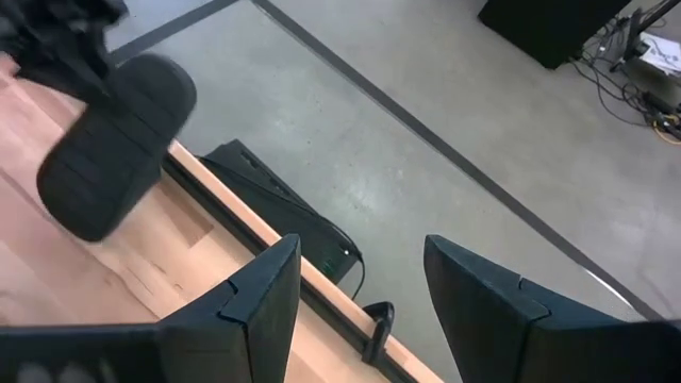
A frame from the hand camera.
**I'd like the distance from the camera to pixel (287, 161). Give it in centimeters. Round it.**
Roughly 149 centimeters from the viewpoint.

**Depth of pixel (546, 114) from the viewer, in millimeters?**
Roughly 1997 millimeters.

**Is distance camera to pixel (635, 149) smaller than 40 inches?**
no

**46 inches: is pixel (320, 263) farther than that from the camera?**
no

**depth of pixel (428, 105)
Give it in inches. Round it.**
It's 71 inches away.

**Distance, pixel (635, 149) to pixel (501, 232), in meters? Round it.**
It's about 1.21 meters.

